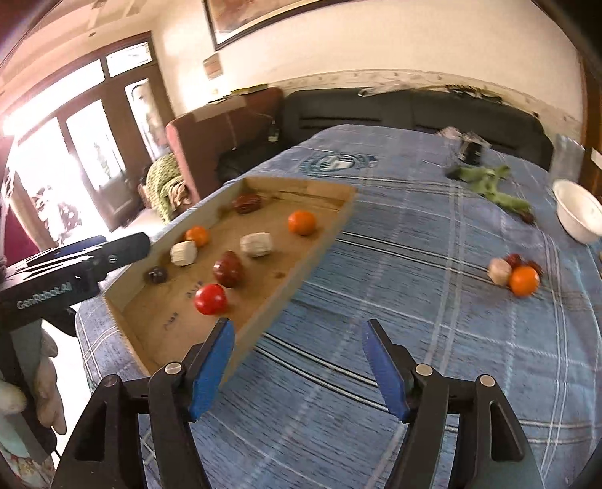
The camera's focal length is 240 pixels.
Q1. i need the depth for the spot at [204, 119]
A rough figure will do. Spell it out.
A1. one thousand two hundred eighty-six millimetres

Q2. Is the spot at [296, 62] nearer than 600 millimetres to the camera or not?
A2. no

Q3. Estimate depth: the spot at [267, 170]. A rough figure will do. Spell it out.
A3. four hundred seventy millimetres

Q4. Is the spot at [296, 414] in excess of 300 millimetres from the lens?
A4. no

